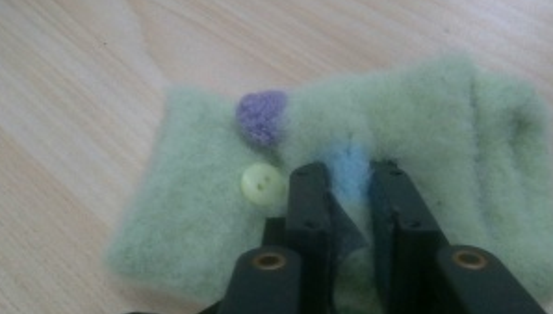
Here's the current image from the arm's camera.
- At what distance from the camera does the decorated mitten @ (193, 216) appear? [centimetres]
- 10.2 cm
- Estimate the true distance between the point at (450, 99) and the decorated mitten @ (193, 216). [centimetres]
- 7.1 cm
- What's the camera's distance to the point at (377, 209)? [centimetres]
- 8.7 cm
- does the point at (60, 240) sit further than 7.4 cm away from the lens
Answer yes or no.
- yes
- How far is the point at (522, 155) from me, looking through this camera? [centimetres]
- 11.4 cm
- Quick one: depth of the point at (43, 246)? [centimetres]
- 12.4 cm
